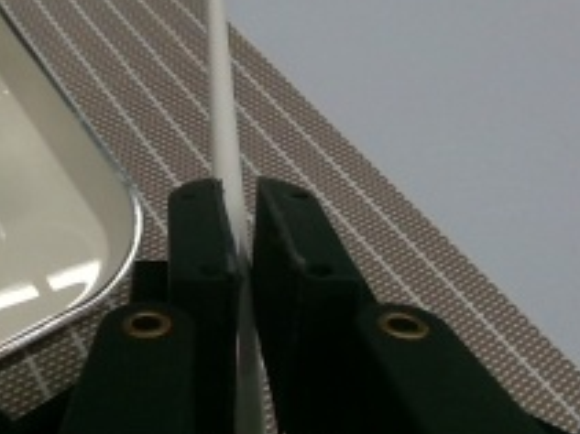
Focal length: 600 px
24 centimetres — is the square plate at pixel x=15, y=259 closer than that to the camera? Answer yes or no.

Yes.

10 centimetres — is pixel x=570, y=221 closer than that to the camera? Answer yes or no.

No.

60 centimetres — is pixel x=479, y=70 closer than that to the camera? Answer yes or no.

Yes.

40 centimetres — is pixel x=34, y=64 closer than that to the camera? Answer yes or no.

Yes.

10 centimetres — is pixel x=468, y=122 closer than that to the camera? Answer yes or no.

No.

